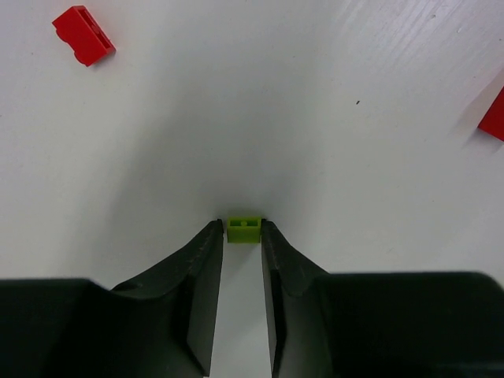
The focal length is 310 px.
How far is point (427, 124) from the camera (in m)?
0.124
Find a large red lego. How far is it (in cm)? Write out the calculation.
Pixel: (77, 27)
Edge pixels: (70, 46), (97, 25)
Size in the image = √((97 - 70)² + (46 - 25)²) = 34 px
Physical size ≈ 1.2 cm
Depth = focal length · physical size / size in the image = 310 · 1.2 / 34 = 10.9 cm
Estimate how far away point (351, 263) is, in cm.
16.4
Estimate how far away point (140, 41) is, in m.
0.108
